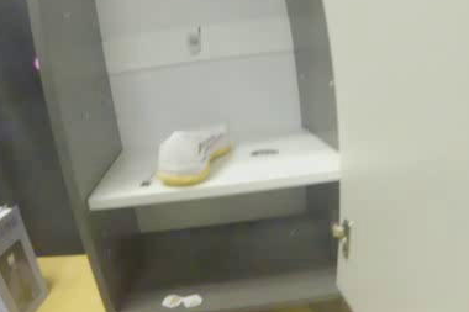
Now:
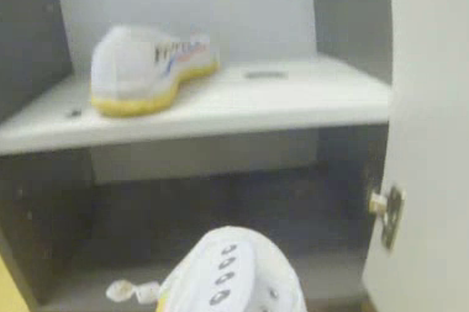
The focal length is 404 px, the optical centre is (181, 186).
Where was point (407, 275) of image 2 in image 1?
[360, 274]
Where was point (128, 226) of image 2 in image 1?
[171, 260]
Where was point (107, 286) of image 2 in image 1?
[163, 298]
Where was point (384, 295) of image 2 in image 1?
[349, 290]
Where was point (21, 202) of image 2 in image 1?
[104, 242]
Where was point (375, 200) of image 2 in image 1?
[336, 229]
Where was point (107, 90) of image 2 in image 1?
[171, 170]
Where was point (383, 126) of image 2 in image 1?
[337, 182]
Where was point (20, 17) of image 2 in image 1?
[94, 112]
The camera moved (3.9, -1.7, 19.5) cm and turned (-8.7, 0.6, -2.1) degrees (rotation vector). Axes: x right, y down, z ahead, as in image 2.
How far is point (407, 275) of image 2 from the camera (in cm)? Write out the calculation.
In image 1: (360, 274)
Lens distortion: too large to triangulate
Depth by eye ~ 26.7 cm
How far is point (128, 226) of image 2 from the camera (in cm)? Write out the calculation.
In image 1: (171, 260)
Lens distortion: too large to triangulate
Depth by eye ~ 49.9 cm
